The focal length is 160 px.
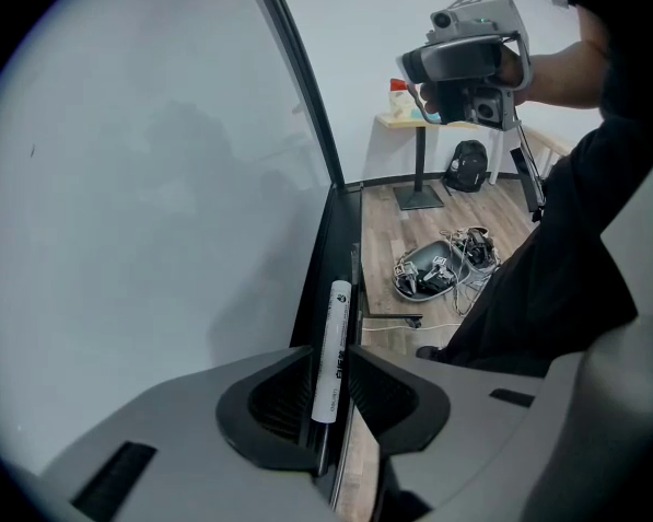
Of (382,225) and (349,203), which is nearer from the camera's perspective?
(349,203)

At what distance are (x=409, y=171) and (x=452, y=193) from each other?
0.458 m

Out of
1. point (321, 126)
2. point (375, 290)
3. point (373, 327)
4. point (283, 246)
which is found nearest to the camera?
point (283, 246)

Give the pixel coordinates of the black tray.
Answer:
(345,219)

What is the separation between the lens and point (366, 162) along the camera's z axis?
4.735 feet

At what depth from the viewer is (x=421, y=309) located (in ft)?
2.351

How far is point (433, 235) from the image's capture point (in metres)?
0.998

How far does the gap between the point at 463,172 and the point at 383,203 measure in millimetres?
795

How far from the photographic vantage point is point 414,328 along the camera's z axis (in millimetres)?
668

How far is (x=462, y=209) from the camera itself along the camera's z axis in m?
1.070

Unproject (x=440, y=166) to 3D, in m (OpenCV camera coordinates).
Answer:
(1.135, -0.952, 1.341)

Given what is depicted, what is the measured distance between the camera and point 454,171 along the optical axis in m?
1.179

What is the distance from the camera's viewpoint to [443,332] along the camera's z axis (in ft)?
2.018

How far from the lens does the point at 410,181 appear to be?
1465 millimetres

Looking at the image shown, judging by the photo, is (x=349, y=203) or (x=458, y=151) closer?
(x=349, y=203)

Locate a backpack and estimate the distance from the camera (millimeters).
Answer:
[469,163], 1036 millimeters

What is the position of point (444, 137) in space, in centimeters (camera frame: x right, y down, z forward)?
(107.0, -113.8, 111.4)

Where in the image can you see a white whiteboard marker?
(331, 350)

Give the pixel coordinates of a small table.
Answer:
(416, 118)

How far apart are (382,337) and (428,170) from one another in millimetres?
1653

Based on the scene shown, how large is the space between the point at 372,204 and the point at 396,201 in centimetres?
21.3
